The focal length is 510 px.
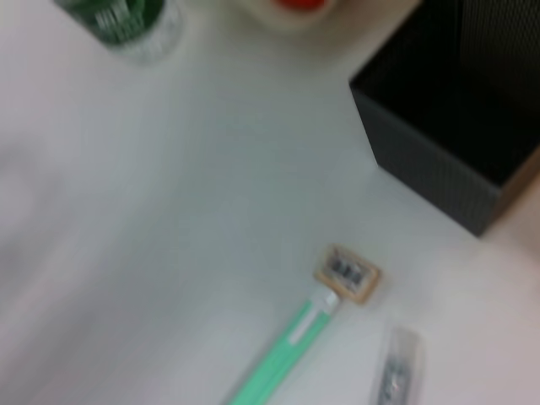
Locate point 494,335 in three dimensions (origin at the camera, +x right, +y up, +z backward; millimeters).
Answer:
(111, -67, -261)

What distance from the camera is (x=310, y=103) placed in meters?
0.32

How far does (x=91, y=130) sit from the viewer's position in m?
0.36

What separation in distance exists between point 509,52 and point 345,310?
15.3cm

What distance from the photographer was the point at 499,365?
0.844 feet

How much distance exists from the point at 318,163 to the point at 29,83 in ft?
0.78

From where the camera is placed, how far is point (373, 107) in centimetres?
20.5

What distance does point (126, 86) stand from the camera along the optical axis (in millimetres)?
364

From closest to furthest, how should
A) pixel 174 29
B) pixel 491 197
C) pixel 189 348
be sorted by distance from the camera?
pixel 491 197, pixel 189 348, pixel 174 29

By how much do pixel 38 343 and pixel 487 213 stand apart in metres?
0.28

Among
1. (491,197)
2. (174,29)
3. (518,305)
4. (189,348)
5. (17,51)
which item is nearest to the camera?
(491,197)

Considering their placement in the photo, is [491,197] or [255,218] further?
[255,218]

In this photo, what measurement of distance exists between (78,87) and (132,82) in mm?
44

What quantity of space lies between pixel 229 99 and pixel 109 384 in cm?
19.4

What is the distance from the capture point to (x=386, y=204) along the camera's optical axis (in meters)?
0.29

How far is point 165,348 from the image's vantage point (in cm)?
30.9

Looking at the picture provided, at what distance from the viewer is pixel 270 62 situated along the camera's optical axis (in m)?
0.34

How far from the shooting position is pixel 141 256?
328 mm

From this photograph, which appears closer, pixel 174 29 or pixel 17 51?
pixel 174 29

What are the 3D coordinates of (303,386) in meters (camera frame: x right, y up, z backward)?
(0.015, -0.100, -0.281)

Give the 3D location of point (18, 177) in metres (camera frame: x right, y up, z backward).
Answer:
(-0.185, 0.019, -0.371)

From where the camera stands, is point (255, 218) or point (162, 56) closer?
point (255, 218)

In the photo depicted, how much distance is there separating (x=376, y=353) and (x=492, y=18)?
0.17 metres
